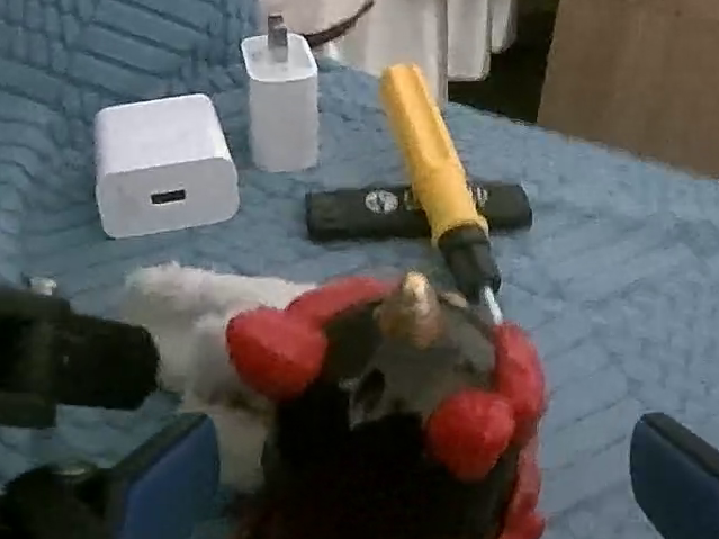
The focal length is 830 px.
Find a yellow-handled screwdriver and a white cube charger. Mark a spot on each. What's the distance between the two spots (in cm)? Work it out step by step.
Yellow-handled screwdriver: pixel (458, 230), depth ≈ 27.7 cm
White cube charger: pixel (164, 169), depth ≈ 28.3 cm
Offset in the image plane ≈ 10.5 cm
Depth offset = 28.3 - 27.7 = 0.6 cm
Straight-line distance = √(offset in the image plane² + depth offset²) = √(10.5² + 0.6²) = 10.5 cm
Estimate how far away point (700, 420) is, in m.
0.240
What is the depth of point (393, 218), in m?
0.301
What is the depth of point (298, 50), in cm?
32.8
